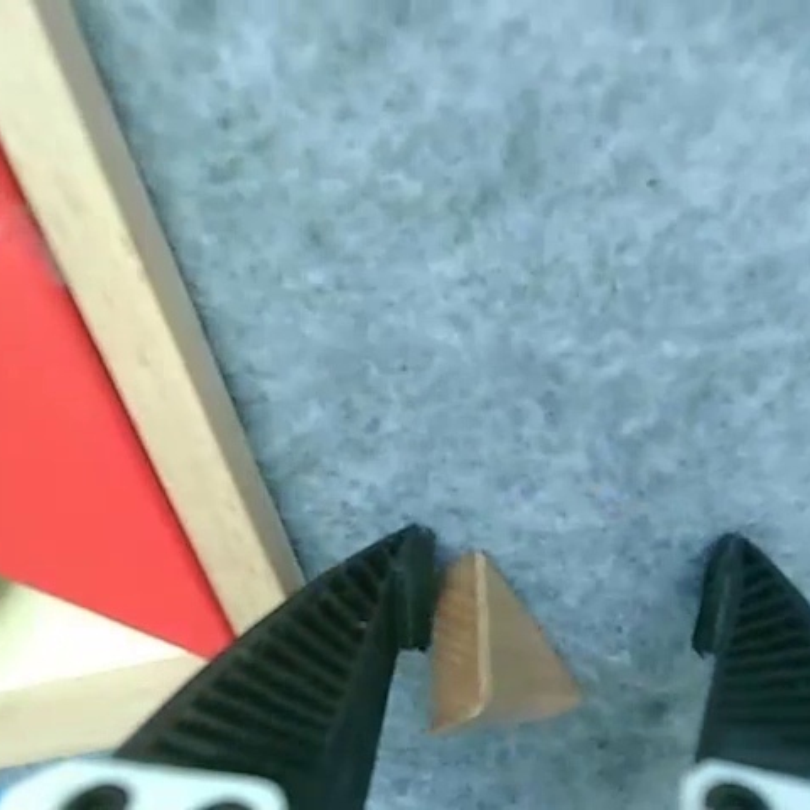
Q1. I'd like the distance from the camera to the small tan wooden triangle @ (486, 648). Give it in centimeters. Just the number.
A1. 10.4

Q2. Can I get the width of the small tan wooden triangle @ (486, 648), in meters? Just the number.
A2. 0.019

